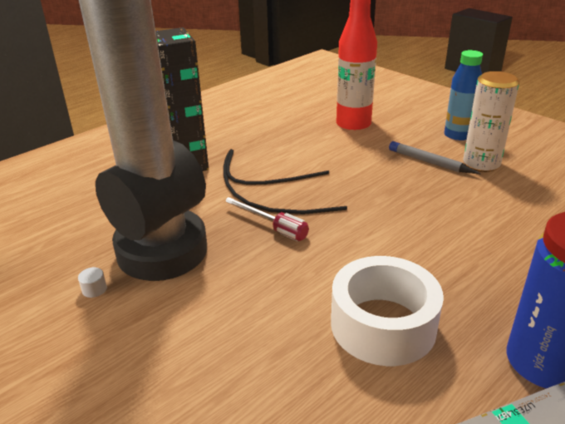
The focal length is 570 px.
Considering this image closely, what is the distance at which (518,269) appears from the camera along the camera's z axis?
64.8 cm

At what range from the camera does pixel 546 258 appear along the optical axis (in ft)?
1.496

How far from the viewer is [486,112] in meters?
0.777

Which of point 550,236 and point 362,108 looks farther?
point 362,108

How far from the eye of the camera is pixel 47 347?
0.562 meters

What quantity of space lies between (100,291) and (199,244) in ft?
0.398

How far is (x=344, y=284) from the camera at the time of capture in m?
0.560

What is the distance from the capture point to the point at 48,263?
0.673 metres

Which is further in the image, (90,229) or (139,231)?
(90,229)

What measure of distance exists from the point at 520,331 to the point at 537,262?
74mm

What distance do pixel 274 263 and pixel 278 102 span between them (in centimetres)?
46.7

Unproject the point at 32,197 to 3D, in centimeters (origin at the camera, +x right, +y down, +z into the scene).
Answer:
(-35.4, -2.1, 79.6)

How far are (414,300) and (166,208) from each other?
0.276 m

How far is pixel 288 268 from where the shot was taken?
65.7cm

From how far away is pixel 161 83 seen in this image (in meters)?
0.560

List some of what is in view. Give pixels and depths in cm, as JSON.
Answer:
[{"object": "cylinder", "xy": [92, 282], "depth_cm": 61.0}, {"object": "can", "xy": [490, 120], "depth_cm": 78.1}, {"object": "bottle", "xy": [463, 96], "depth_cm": 87.1}]

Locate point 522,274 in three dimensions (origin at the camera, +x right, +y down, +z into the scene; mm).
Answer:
(268, 70, 641)

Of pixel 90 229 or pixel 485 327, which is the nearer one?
pixel 485 327
